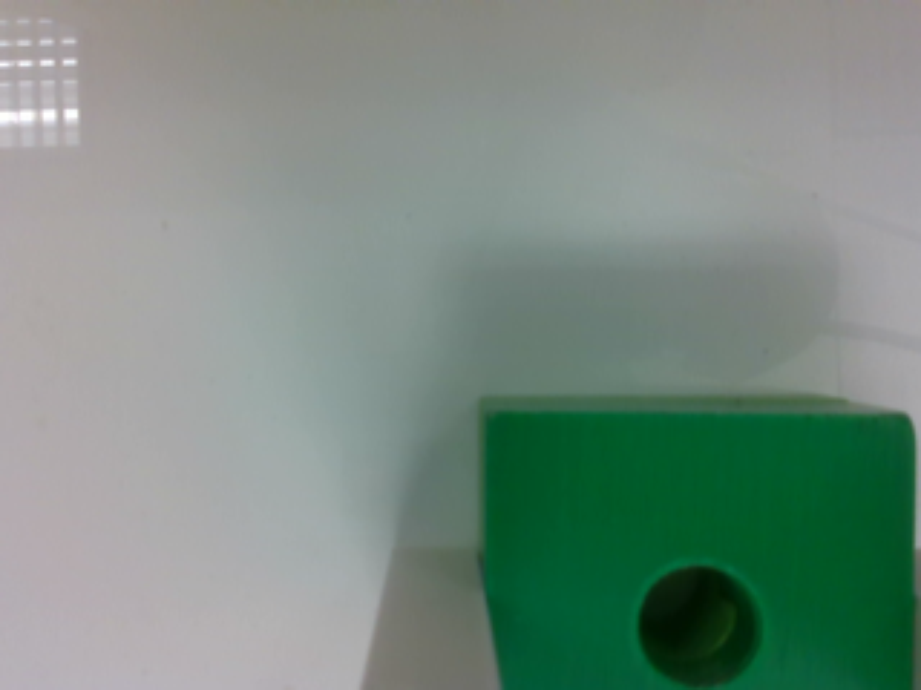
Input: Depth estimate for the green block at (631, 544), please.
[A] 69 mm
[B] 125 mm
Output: [B] 125 mm
